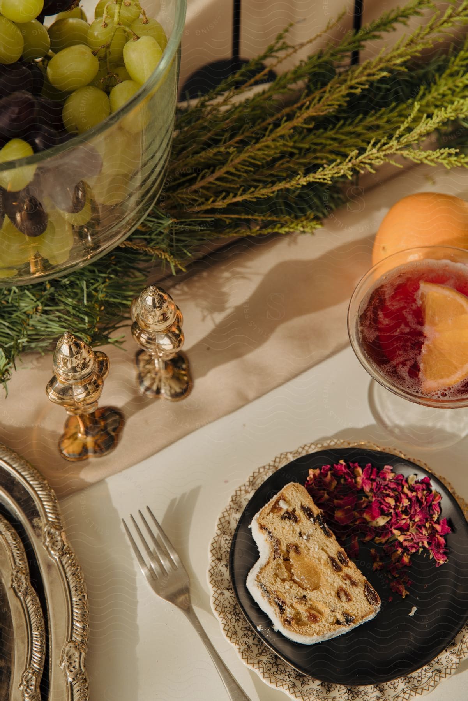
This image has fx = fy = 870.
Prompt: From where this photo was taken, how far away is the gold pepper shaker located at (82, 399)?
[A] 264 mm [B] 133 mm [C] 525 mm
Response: [C] 525 mm

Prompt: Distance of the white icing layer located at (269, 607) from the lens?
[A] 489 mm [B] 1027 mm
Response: [A] 489 mm

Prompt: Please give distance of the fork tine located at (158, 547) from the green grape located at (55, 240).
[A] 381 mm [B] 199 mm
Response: [B] 199 mm

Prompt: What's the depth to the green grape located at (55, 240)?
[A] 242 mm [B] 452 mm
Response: [B] 452 mm

